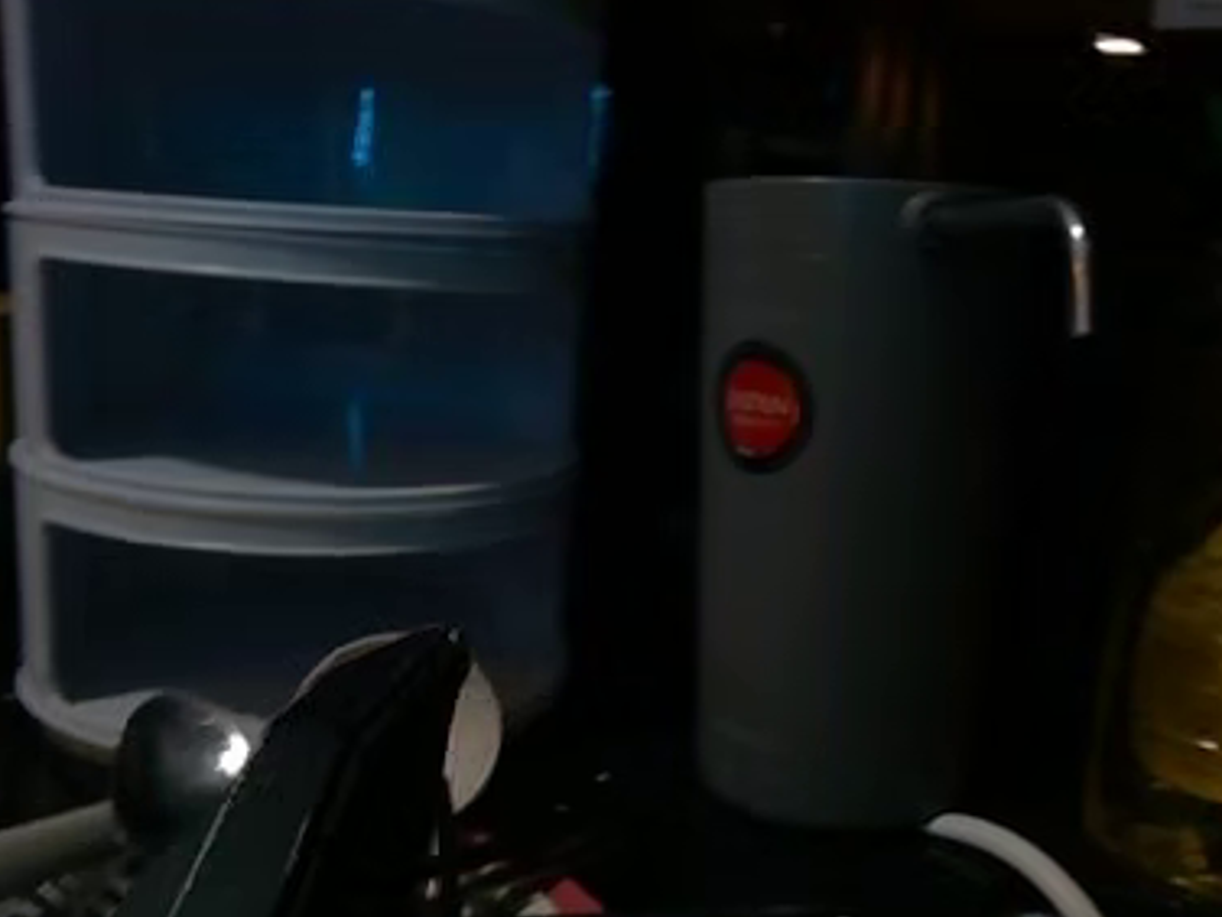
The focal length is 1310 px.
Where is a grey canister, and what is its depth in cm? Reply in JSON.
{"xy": [833, 495], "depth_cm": 46.9}
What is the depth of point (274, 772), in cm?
8.0
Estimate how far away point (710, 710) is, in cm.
52.0
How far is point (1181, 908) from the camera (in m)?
0.473
